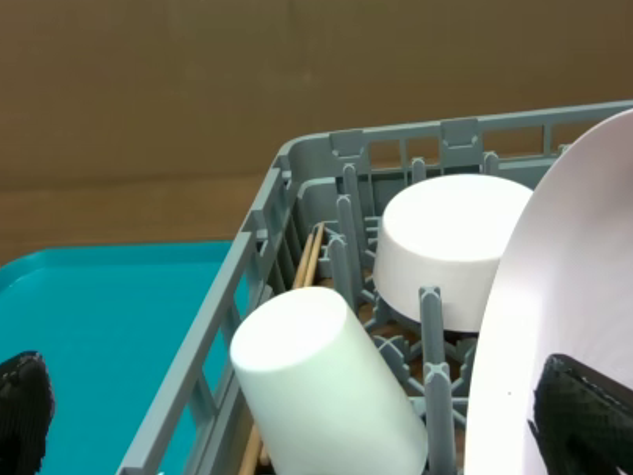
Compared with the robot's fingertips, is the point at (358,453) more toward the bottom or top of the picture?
bottom

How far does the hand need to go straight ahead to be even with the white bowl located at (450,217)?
20 centimeters

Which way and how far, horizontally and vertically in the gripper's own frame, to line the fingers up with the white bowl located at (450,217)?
right: 9 centimeters, down: 7 centimeters

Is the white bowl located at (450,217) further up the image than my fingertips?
yes

